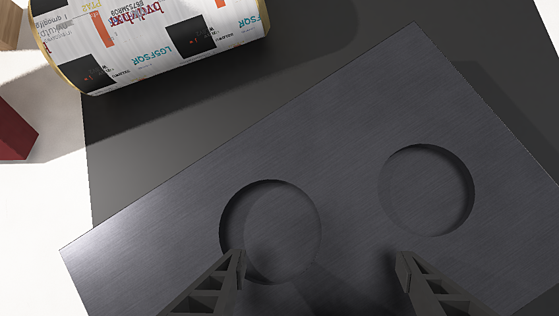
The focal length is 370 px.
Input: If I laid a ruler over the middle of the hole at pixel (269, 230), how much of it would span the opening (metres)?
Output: 0.049
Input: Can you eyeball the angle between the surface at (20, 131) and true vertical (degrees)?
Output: 0
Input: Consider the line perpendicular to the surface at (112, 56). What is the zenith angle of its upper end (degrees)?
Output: 61
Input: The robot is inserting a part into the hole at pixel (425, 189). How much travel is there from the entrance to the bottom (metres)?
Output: 0.007
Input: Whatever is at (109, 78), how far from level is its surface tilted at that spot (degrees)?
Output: 85
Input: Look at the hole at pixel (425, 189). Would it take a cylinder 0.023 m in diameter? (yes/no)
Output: yes
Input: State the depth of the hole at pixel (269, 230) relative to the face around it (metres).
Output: 0.010
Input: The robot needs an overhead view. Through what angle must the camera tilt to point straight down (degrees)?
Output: 14
